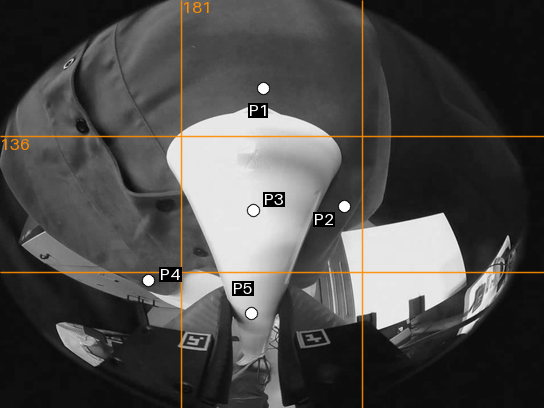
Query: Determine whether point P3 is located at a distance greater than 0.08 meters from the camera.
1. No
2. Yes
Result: 2. Yes
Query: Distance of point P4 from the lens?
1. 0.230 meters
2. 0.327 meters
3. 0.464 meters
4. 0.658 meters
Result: 1. 0.230 meters
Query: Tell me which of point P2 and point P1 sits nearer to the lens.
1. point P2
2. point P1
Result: 2. point P1
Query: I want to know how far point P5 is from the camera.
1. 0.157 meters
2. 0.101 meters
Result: 2. 0.101 meters
